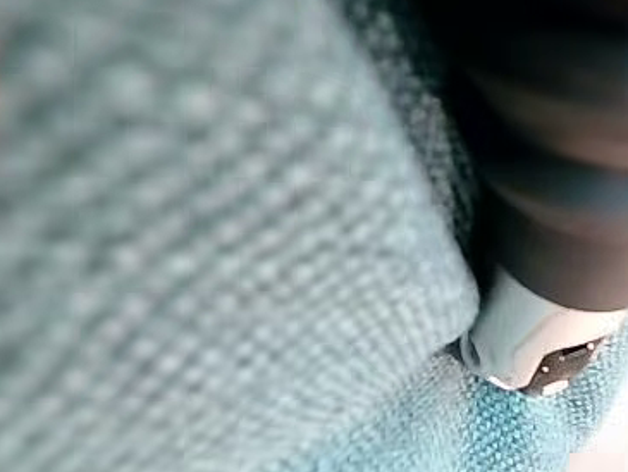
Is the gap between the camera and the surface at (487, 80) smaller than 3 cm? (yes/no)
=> No.
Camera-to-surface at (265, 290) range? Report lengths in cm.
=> 6 cm.
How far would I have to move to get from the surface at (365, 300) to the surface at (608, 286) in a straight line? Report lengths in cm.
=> 4 cm.
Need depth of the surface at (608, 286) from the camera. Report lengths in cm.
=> 7 cm.
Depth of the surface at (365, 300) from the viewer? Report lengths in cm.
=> 7 cm.
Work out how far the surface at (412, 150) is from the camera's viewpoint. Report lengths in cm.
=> 7 cm.
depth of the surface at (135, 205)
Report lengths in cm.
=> 6 cm.
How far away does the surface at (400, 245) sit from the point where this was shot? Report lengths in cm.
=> 7 cm.
